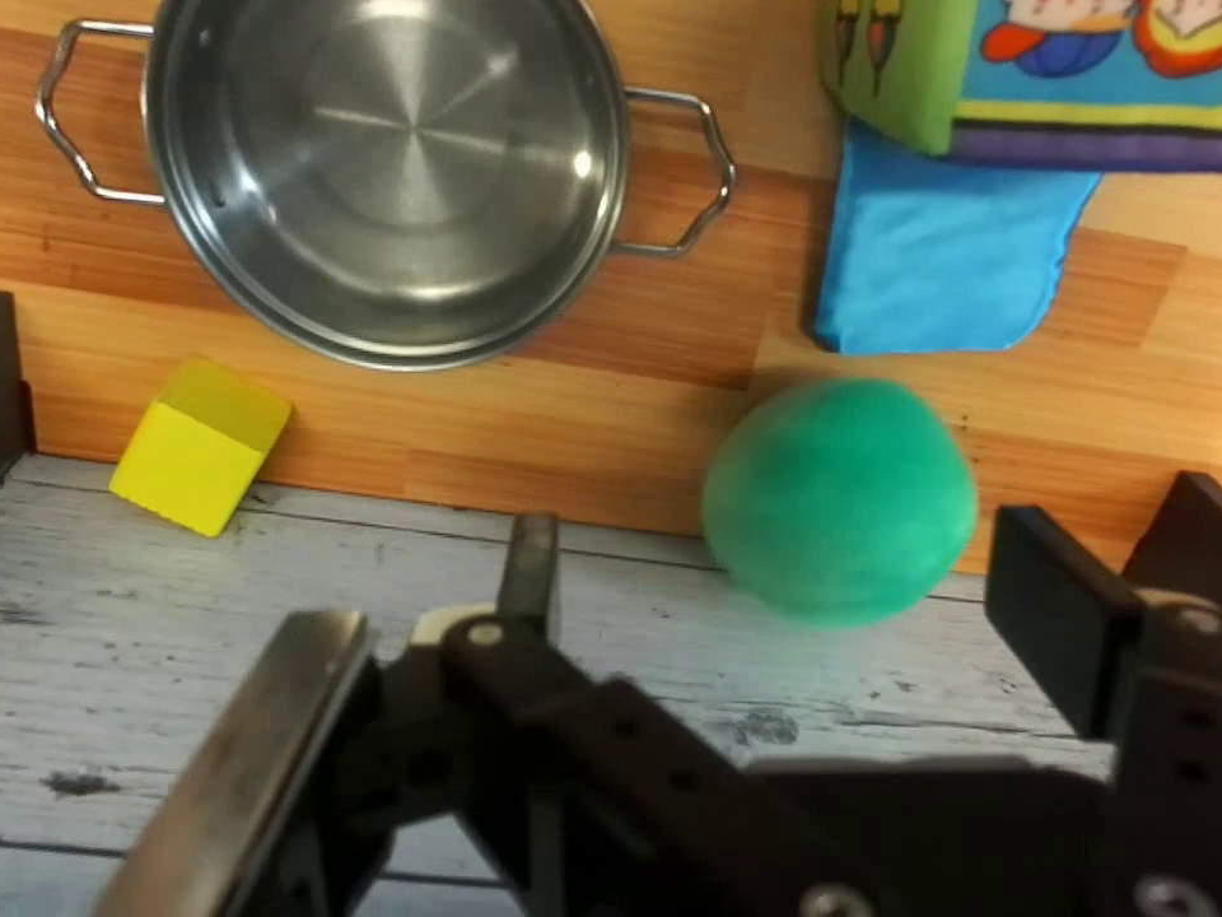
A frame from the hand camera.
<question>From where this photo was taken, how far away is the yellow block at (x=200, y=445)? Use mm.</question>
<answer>around 232 mm</answer>
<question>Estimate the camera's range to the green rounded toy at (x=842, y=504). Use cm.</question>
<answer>around 21.9 cm</answer>
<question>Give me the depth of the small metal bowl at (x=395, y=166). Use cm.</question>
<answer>around 22.3 cm</answer>
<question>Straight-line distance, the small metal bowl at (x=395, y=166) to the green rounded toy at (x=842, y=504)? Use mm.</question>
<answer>around 133 mm</answer>
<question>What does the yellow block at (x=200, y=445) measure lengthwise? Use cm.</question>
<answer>around 4.2 cm</answer>
